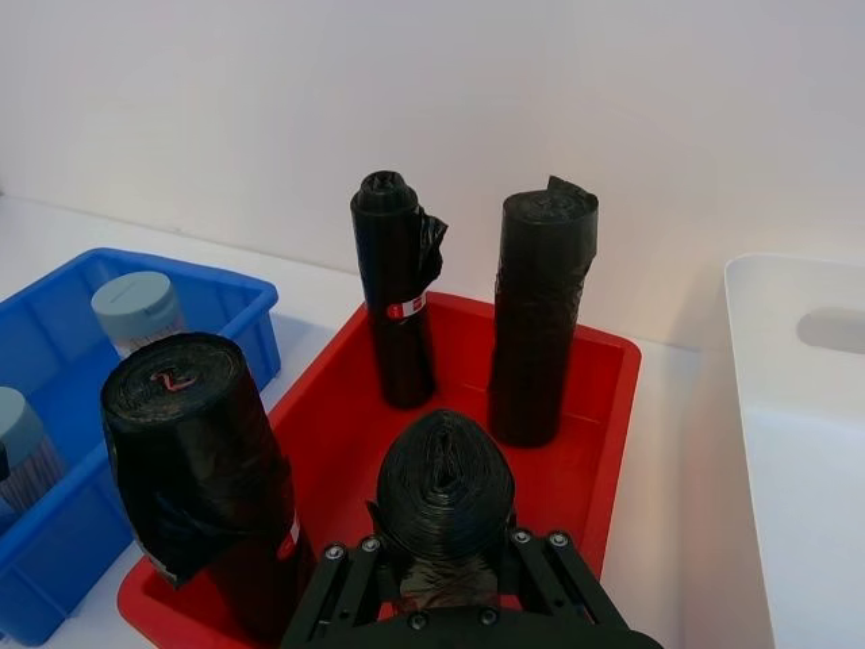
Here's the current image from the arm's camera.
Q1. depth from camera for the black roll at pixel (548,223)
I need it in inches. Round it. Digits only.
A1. 10

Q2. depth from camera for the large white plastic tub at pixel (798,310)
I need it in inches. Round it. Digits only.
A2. 13

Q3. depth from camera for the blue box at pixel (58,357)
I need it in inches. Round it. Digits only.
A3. 16

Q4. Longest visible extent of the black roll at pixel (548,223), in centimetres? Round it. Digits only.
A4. 16

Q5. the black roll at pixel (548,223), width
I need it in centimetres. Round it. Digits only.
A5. 4

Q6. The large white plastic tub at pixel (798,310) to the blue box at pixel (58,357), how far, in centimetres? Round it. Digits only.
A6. 52

